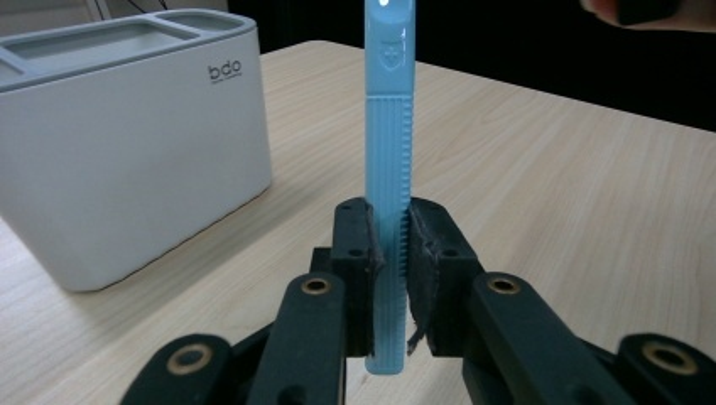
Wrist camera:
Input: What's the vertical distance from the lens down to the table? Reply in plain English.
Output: It's 16.5 cm up.
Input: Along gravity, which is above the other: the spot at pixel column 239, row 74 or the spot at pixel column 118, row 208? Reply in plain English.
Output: The spot at pixel column 239, row 74 is higher.
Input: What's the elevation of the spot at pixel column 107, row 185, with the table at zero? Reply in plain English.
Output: It's 6.0 cm up.
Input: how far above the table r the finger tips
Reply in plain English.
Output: I'd estimate 8.9 cm.
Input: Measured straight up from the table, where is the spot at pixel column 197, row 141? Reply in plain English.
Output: It's 6.4 cm up.
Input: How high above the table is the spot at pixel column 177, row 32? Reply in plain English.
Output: It's 11.0 cm up.
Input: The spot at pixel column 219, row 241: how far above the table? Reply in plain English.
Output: Its height is 0.0 cm.
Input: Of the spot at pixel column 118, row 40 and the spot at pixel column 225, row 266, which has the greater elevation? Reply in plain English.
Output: The spot at pixel column 118, row 40 is higher.
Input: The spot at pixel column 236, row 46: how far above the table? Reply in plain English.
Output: Its height is 10.7 cm.
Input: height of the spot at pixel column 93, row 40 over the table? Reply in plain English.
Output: It's 10.7 cm up.
